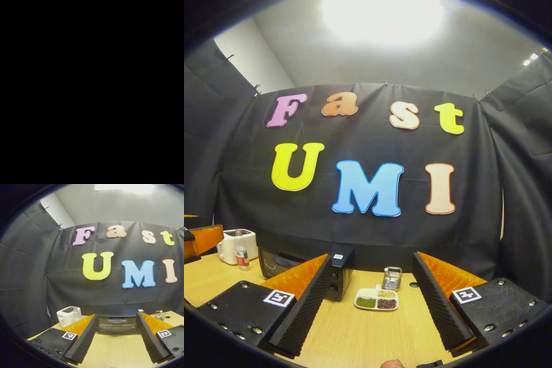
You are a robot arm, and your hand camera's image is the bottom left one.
Seen from the camera, of the white toaster at (68, 314) and the black electric oven at (117, 324) the further one is the white toaster.
The scene depth at the spot at pixel (58, 314) is 56.0 cm.
The scene depth at the spot at pixel (90, 216) is 180.3 cm.
In camera coordinates, the spot at pixel (86, 261) has a depth of 93.8 cm.
